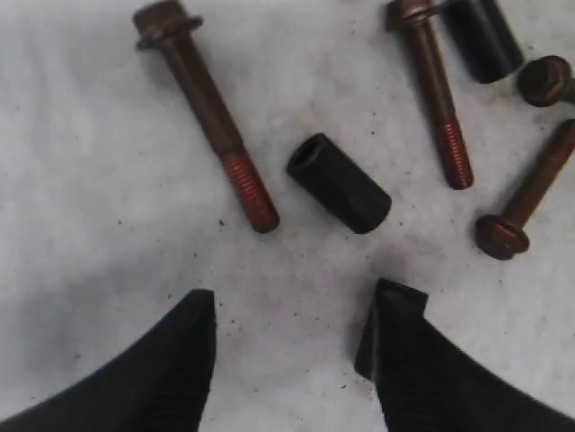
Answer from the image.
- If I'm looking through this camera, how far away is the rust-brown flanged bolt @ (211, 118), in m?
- It's about 0.129 m away.
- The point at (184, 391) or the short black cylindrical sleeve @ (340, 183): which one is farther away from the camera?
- The short black cylindrical sleeve @ (340, 183) is further away.
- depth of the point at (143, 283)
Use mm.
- Its depth is about 133 mm.
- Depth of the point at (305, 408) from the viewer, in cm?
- Looks like 15.7 cm.
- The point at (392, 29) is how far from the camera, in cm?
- The depth is 15.6 cm.
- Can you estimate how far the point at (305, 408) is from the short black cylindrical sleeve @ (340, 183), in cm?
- approx 8.1 cm
